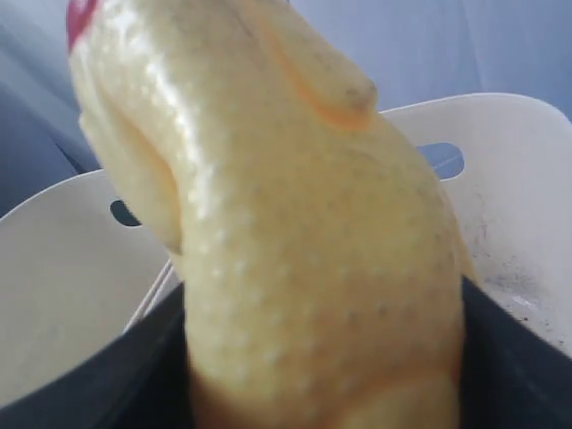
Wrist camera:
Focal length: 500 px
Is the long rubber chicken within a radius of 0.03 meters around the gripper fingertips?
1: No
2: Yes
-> 1: No
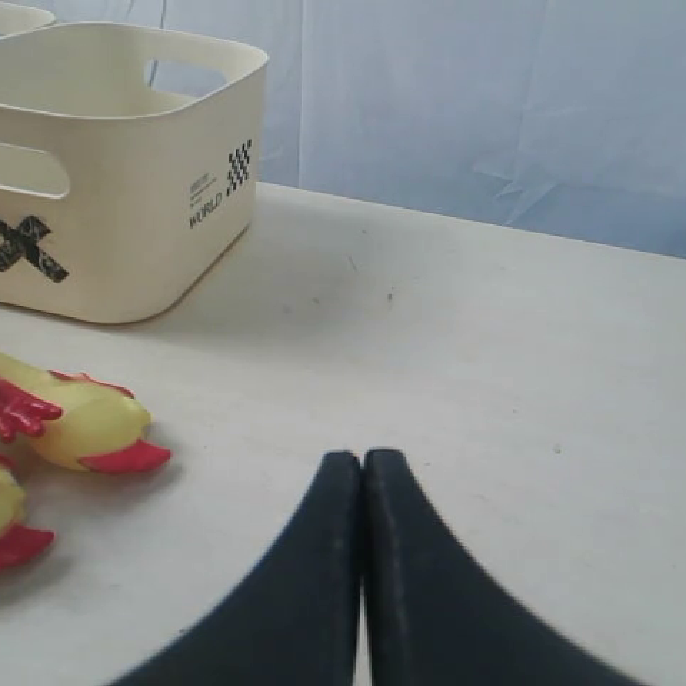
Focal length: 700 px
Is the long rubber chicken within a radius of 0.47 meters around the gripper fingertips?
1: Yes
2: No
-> 1: Yes
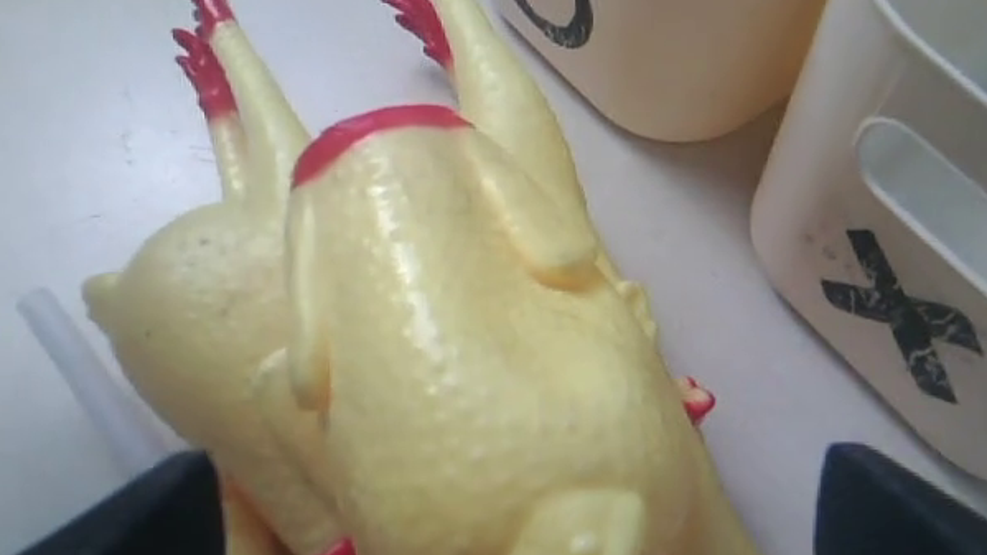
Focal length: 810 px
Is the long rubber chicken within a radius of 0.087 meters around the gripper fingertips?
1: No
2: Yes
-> 2: Yes
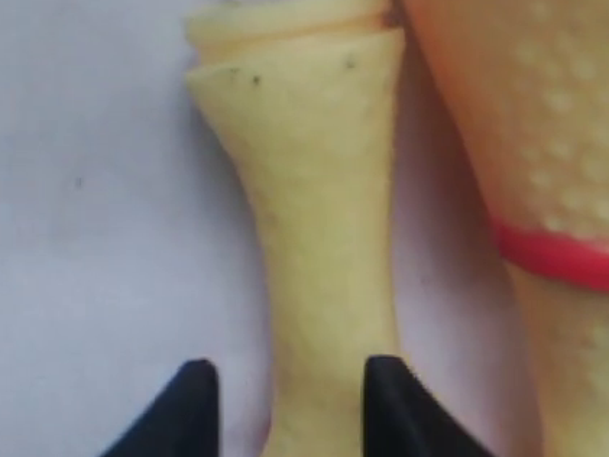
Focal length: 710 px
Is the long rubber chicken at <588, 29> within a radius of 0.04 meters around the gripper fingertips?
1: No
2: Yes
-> 1: No
